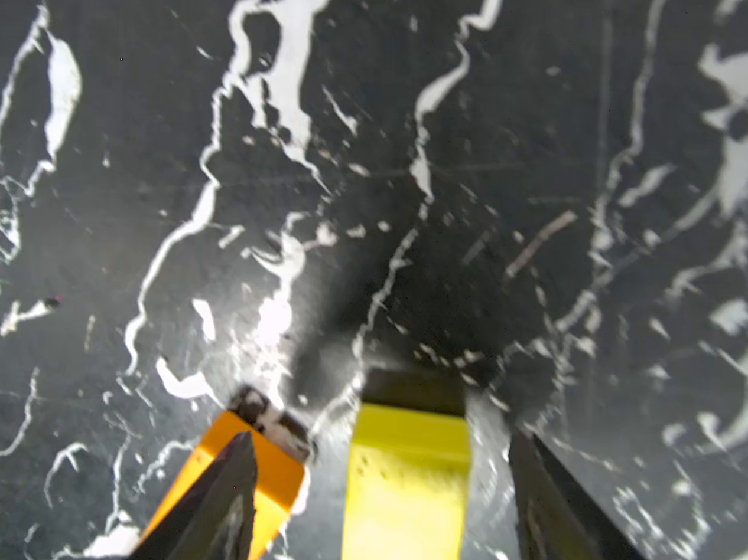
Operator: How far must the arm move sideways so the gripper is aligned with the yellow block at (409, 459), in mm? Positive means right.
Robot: +4
